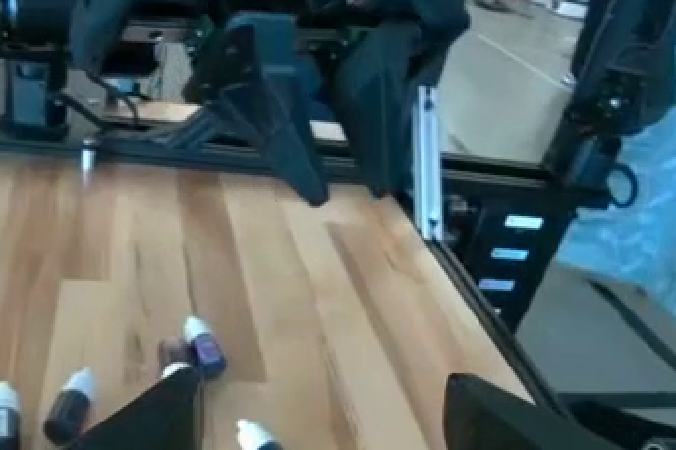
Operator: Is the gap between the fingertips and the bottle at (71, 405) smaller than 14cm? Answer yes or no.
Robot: no
